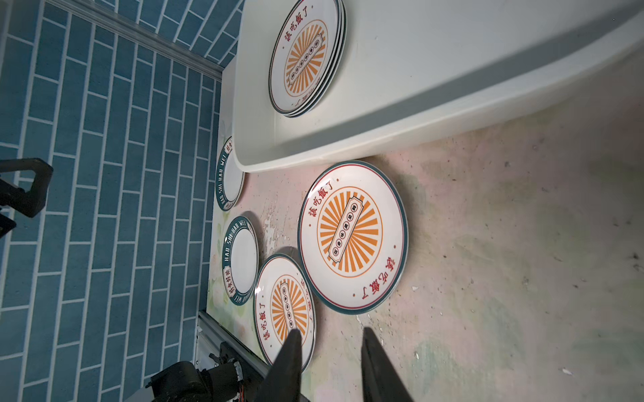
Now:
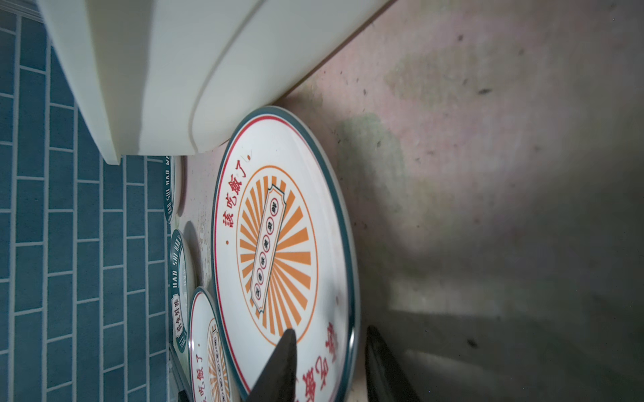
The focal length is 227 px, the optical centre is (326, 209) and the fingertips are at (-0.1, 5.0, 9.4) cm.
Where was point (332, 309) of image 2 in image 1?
[391, 251]
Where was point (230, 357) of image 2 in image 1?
[314, 287]
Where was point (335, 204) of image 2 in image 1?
[399, 207]
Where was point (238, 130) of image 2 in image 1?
[334, 167]
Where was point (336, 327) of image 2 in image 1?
[393, 257]
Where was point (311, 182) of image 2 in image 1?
[384, 198]
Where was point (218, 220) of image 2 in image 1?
[305, 211]
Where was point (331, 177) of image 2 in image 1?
[398, 196]
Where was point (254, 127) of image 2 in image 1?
[346, 167]
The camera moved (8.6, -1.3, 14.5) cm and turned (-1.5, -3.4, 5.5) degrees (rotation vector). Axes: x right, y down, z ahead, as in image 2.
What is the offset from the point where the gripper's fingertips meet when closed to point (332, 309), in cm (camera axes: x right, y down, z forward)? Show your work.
In image 1: (391, 251)
Lens distortion: small
Without the rotation = (391, 251) rotated by (1.5, 3.4, -5.5) degrees = (409, 238)
Shift in x = 409 - 332 = 77 px
Pixels from centre = 409 - 326 = 83 px
Depth = (focal length * move right - pixels from centre * move ahead) / shift = (227 * 8.6 - 83 * 14.5) / 77 = (1952.2 - 1203.5) / 77 = 748.7 / 77 = 9.7 cm
Right of the camera: about 0.2 cm
Down from the camera: about 4.0 cm
Offset = (right, down, depth) - fingertips = (0.2, 4.0, 9.7) - (-0.1, 5.0, 9.4) = (0.3, -1.0, 0.3) cm
Between the fingers? maybe
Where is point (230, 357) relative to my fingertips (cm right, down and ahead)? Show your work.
In image 1: (314, 287)
Lens distortion: small
Without the rotation = (314, 287) rotated by (1.5, 3.4, -5.5) degrees = (335, 281)
Shift in x = 335 - 230 = 105 px
Pixels from centre = 335 - 326 = 9 px
Depth = (focal length * move right - pixels from centre * move ahead) / shift = (227 * 8.6 - 9 * 14.5) / 105 = (1952.2 - 130.5) / 105 = 1821.7 / 105 = 17.3 cm
Right of the camera: about -7.4 cm
Down from the camera: about 10.6 cm
Offset = (right, down, depth) - fingertips = (-7.4, 10.6, 17.3) - (-0.1, 5.0, 9.4) = (-7.3, 5.6, 7.9) cm
Between the fingers? no
